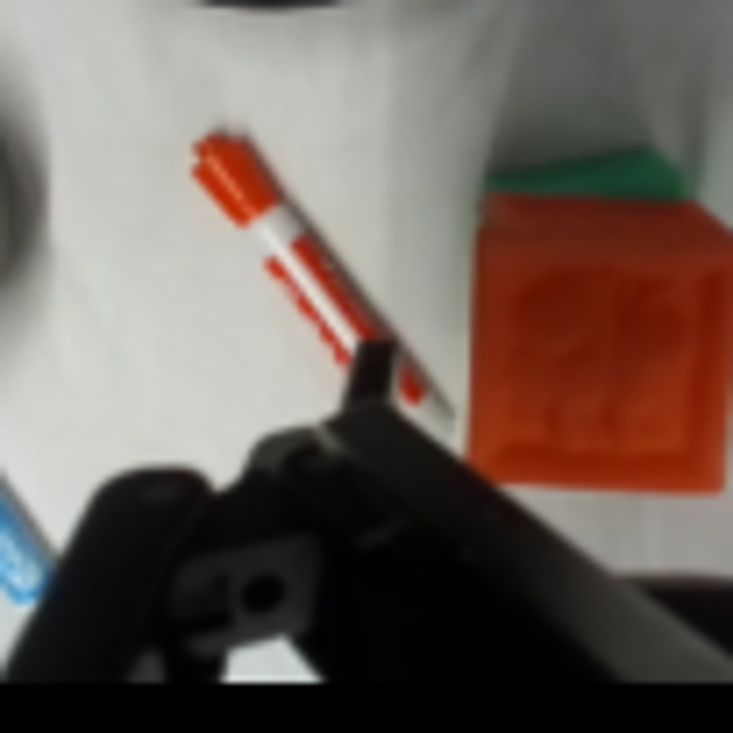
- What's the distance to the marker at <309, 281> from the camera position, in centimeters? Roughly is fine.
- ~27 cm
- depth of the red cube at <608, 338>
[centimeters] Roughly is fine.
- ~18 cm
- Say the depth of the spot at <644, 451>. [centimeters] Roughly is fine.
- ~19 cm
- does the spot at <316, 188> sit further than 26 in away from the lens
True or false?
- False
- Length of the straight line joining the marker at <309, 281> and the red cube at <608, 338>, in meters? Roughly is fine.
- ~0.11 m
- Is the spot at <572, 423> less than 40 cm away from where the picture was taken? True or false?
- True
